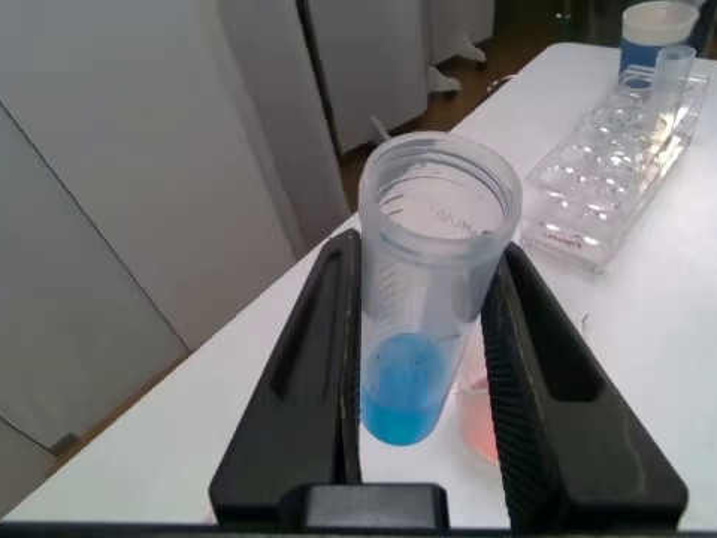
In this image, the depth of the spot at (338, 145) is roughly 1.774 m.
Checking the spot at (572, 437) against the spot at (281, 69), the farther from the camera turns out to be the spot at (281, 69).
Between the spot at (269, 266) and the spot at (492, 85), the one more in the foreground is the spot at (269, 266).
The photo places the spot at (299, 354) at a depth of 0.087 m.
